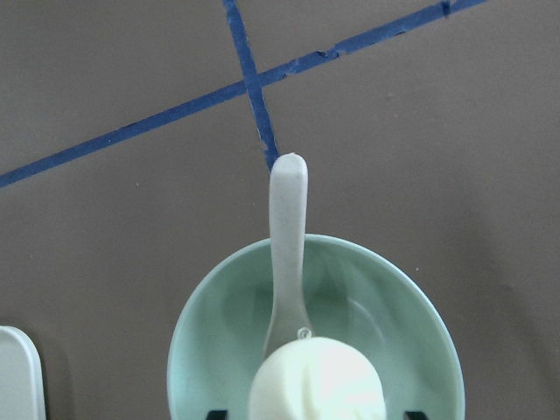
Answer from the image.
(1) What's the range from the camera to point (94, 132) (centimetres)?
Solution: About 30.2 centimetres.
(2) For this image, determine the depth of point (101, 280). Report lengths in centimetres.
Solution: About 28.6 centimetres.
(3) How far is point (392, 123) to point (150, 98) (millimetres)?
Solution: About 171 millimetres.
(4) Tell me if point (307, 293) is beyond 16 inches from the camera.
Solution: No.
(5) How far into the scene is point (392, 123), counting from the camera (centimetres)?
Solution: About 24.6 centimetres.
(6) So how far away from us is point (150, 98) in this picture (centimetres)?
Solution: About 29.3 centimetres.
